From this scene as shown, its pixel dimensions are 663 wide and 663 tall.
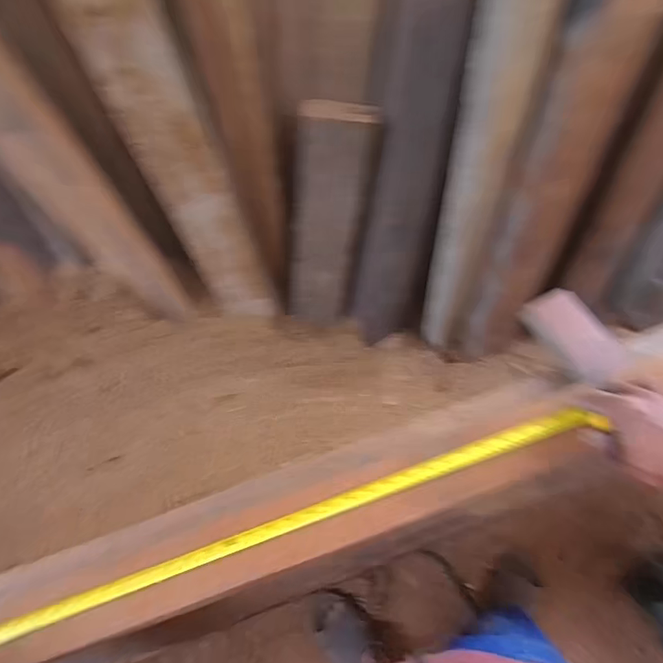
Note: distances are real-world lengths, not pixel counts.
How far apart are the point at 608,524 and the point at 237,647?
946 millimetres

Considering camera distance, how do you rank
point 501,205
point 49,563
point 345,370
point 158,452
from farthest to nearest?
point 345,370
point 158,452
point 501,205
point 49,563

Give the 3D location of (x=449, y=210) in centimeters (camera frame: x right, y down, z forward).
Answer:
(25.3, -26.0, 101.0)

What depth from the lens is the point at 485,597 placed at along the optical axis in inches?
43.64

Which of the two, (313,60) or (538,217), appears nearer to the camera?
(313,60)

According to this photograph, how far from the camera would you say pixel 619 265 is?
1.140 metres

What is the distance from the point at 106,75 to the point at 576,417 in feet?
2.672

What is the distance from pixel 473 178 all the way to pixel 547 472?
583mm

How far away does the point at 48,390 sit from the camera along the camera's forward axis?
3.739ft

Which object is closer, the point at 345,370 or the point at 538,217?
the point at 538,217

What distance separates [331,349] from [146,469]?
0.515 m

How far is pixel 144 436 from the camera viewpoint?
44.20 inches

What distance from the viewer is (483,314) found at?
1188 mm

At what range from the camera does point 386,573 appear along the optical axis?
115.9 cm

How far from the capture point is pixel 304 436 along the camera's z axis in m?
1.076

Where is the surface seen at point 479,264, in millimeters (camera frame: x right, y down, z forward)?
(345, -156, 1099)

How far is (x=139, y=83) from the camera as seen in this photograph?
723 mm

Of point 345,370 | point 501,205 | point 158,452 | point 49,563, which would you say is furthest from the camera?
point 345,370

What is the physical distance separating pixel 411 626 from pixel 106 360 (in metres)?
0.959

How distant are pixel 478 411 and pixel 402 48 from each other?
60.9 centimetres

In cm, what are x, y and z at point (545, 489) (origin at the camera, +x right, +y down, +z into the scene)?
(31.2, 23.1, 68.7)

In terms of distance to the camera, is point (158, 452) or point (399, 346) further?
point (399, 346)

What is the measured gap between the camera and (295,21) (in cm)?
78.4
